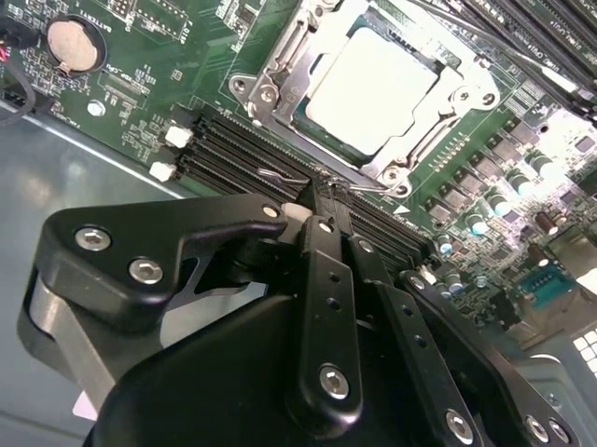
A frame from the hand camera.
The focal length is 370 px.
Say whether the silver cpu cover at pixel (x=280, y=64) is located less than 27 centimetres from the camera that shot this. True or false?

true

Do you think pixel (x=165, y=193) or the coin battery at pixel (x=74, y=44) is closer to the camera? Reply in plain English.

Looks like the coin battery at pixel (x=74, y=44).

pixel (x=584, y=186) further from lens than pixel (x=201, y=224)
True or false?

true

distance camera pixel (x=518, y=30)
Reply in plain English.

Around 14.4 centimetres.

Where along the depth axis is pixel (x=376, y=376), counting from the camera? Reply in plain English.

Pixel (x=376, y=376) sits about 7.7 centimetres away.

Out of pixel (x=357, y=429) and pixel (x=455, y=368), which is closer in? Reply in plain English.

Pixel (x=357, y=429), it seems.

